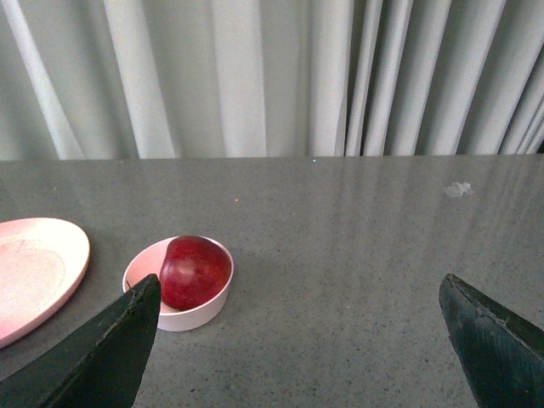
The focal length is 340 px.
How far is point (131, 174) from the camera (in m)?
0.68
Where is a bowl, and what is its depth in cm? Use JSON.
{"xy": [148, 261], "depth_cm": 41.6}
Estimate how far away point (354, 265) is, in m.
0.45
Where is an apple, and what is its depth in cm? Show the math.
Position in the image: (195, 269)
Edges: (162, 264), (224, 285)
Apparent span = sqrt((224 - 162)**2 + (285 - 264)**2) = 65 px
Real span ~ 6.8 cm
Distance from the camera = focal length * real span / apparent span = 340 * 6.8 / 65 = 35.6 cm
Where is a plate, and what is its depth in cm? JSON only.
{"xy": [44, 251], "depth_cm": 47.0}
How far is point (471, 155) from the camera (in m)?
0.75
